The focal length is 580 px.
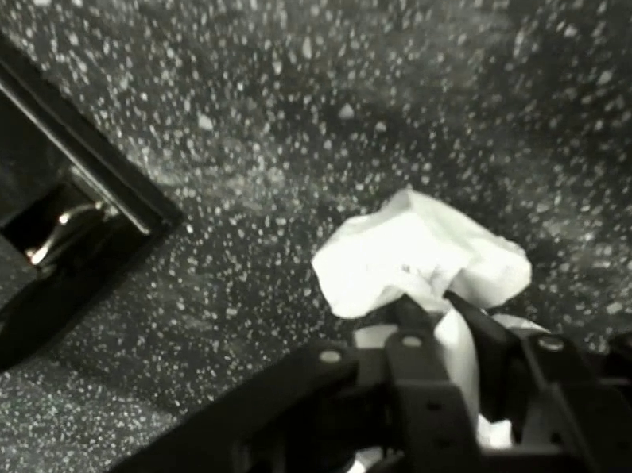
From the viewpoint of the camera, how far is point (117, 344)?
0.806 feet

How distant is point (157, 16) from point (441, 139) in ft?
0.30

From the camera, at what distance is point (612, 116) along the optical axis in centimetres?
15.1

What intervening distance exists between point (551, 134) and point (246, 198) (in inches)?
3.76

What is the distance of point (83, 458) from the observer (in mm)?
290

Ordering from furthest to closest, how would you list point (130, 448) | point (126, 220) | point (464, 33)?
point (130, 448) > point (126, 220) > point (464, 33)

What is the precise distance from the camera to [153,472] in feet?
0.29

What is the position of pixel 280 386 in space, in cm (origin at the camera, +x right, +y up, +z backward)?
(-0.7, -2.8, -11.0)

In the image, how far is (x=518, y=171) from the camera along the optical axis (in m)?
0.16

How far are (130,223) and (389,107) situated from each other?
0.09 metres

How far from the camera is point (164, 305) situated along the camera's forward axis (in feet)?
0.75

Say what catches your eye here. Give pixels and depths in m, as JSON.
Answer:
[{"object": "paper", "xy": [411, 256], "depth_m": 0.156}]

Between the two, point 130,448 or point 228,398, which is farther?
point 130,448

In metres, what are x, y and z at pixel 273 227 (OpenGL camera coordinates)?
(-0.014, 0.003, -0.197)

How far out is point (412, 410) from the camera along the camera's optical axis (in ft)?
0.32

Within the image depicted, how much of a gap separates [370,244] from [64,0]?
0.401ft

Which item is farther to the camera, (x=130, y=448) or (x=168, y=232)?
(x=130, y=448)

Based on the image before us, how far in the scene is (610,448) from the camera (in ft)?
0.28
